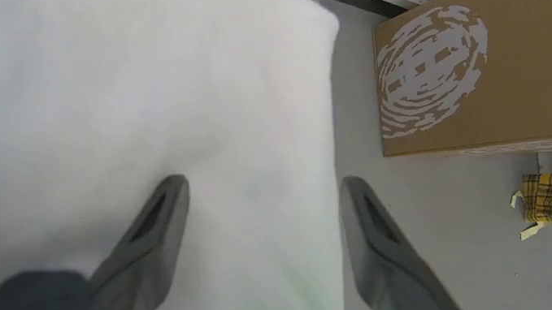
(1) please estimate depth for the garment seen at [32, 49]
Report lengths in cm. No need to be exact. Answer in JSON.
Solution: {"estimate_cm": 10}
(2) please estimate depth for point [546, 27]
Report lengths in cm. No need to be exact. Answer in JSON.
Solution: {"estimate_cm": 52}
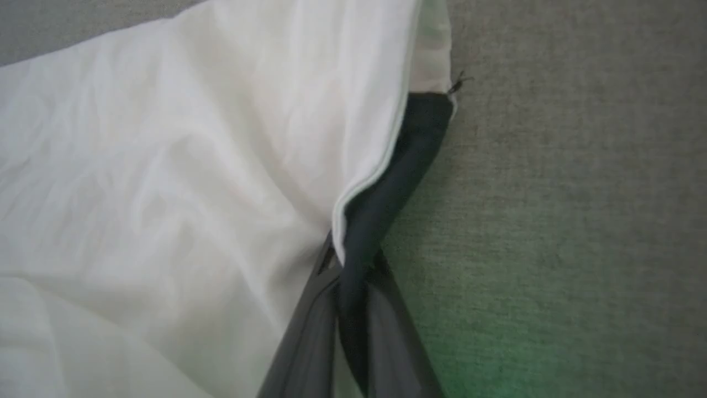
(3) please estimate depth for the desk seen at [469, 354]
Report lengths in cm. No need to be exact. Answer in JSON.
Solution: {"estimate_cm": 8}
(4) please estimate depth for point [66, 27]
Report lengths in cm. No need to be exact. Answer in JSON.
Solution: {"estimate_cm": 15}
